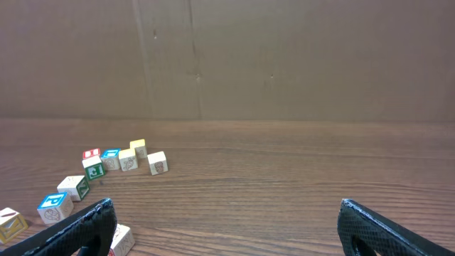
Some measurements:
required lateral move for the block at pixel <55, 206> ... left
camera range to the block at pixel <55, 206> ... 32.7 centimetres
